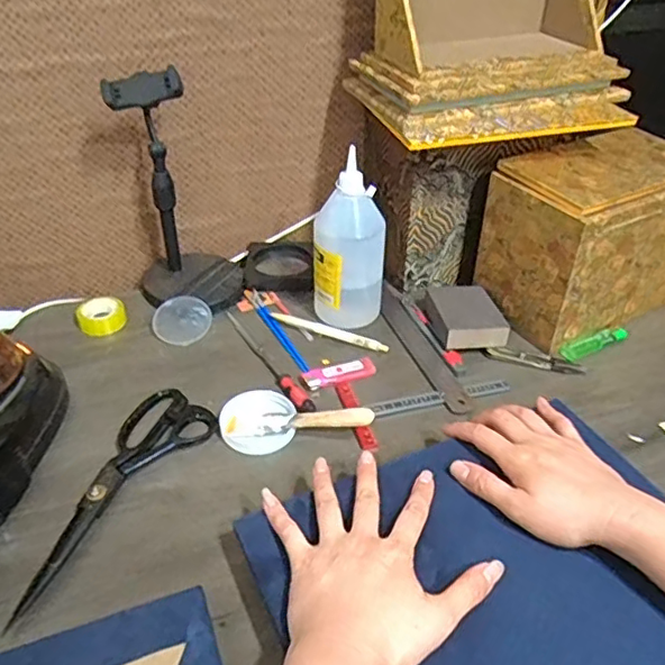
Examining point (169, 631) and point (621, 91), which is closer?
point (169, 631)

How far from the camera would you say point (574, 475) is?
1.525 ft

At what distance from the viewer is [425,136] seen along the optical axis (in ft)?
1.994

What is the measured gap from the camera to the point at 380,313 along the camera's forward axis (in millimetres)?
735

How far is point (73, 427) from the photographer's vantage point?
59.7 centimetres

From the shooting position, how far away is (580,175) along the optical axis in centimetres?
64.9

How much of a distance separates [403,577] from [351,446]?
0.605 ft

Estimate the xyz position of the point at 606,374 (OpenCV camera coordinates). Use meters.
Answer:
(0.289, 0.044, 0.669)

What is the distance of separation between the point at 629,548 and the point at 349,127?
1.882 ft

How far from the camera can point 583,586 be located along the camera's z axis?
434 mm

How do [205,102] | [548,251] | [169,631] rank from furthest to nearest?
1. [205,102]
2. [548,251]
3. [169,631]

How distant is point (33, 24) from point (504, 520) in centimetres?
63.8

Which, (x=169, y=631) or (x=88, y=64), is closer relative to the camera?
(x=169, y=631)

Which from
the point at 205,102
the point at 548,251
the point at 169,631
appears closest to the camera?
the point at 169,631

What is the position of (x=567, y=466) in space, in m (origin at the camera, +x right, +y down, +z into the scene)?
(0.177, 0.101, 0.476)

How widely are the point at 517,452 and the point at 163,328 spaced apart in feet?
1.339

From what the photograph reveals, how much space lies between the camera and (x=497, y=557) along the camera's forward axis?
0.447m

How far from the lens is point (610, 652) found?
0.402 meters

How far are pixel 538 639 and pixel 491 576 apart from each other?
0.046 metres

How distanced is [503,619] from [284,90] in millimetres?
598

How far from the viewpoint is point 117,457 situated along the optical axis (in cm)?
55.5

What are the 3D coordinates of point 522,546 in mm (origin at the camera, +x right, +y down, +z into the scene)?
(137, 154, 456)
